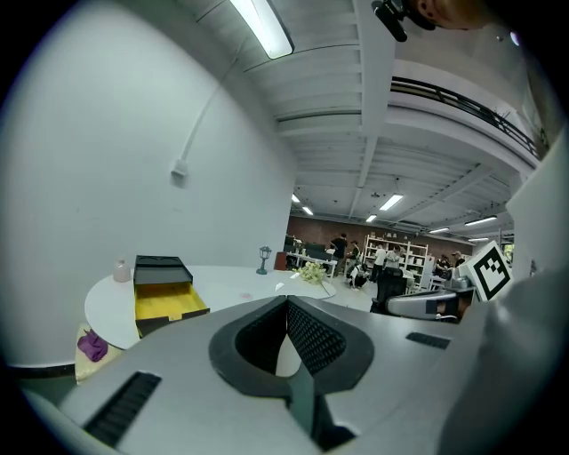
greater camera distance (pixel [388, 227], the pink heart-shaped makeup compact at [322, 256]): no pink heart-shaped makeup compact in this image
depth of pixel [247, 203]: 142 cm
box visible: yes
